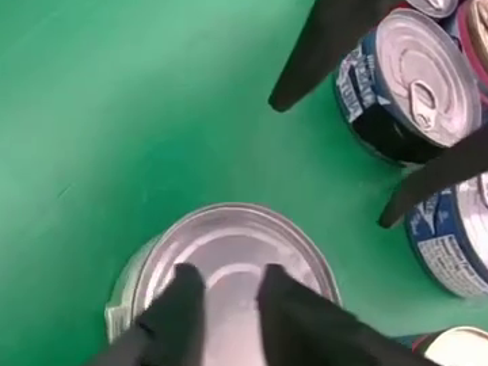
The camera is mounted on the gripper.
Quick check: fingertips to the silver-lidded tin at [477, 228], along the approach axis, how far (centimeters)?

12

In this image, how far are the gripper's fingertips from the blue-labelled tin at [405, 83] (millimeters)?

187

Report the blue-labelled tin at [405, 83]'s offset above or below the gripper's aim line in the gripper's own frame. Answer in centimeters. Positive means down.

-4

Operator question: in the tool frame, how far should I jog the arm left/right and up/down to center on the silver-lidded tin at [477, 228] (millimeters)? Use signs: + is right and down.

(143, 32)

